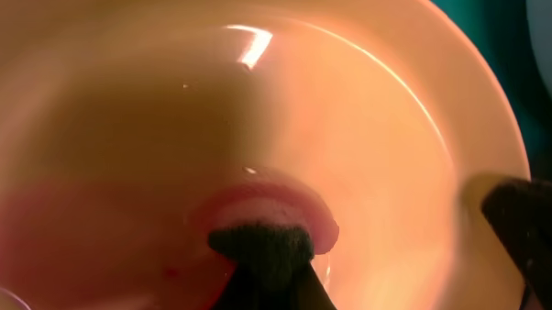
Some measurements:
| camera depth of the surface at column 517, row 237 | 3.6 inches |
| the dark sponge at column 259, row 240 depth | 3.2 inches |
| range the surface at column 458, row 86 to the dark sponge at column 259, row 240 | 3.2 inches |
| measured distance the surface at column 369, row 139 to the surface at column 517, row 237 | 2.1 inches |
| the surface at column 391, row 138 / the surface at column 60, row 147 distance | 3.8 inches |
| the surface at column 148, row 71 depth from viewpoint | 3.1 inches |
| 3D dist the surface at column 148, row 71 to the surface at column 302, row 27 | 1.7 inches |
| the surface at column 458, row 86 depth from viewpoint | 3.9 inches |
